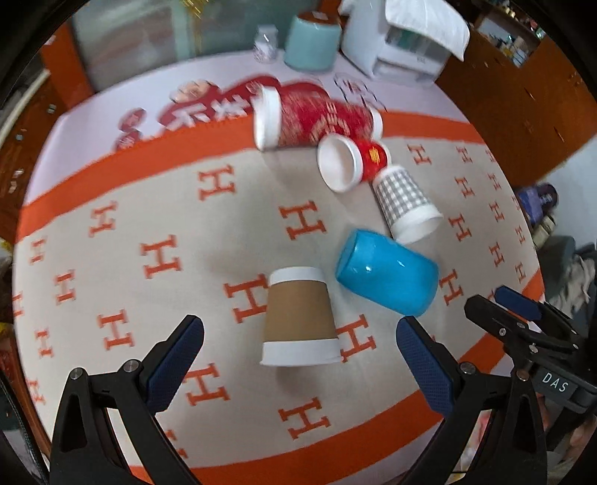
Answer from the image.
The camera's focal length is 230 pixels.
Q1. In terms of distance from the camera, is the grey checked paper cup at (x=411, y=216) closer or farther than the teal canister?
(A) closer
(B) farther
A1. A

Q2. Pretend the robot grabs the grey checked paper cup at (x=411, y=216) and brings it to the brown paper cup at (x=299, y=335). Does the gripper carry it left or right in the frame?
(A) left
(B) right
A2. A

Q3. Relative to the small red cup at (x=347, y=162), is the blue plastic cup at (x=390, y=275) up or down in the image?
(A) down
(B) up
A3. A

Q4. in the photo, does the grey checked paper cup at (x=411, y=216) have to go down or up to get to the teal canister?
(A) up
(B) down
A4. A

Q5. Is the brown paper cup at (x=299, y=335) less broad than 0.1 m?
(A) No
(B) Yes
A5. B

Q6. Should the blue plastic cup at (x=390, y=275) be slid right or left to be centred horizontally, assuming the camera doesn't move?
(A) right
(B) left
A6. B

